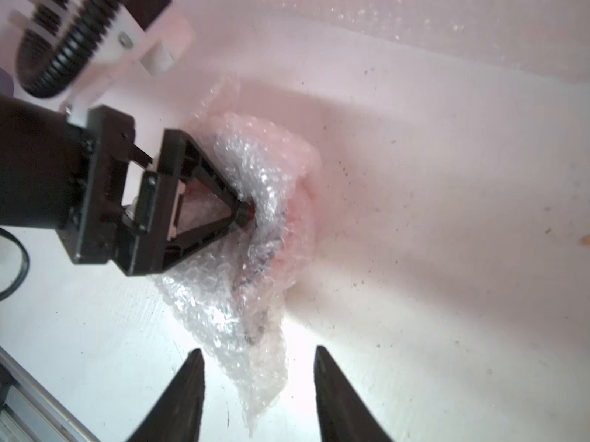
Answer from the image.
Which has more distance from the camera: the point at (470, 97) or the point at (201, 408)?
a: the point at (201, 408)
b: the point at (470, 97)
b

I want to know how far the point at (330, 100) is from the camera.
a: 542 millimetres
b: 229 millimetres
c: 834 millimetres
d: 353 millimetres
b

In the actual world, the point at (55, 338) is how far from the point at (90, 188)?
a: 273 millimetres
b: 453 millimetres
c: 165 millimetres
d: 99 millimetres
a

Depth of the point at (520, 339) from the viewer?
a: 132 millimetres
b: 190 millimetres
b

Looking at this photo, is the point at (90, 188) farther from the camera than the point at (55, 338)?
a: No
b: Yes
a

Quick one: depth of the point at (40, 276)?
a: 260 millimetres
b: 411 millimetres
a

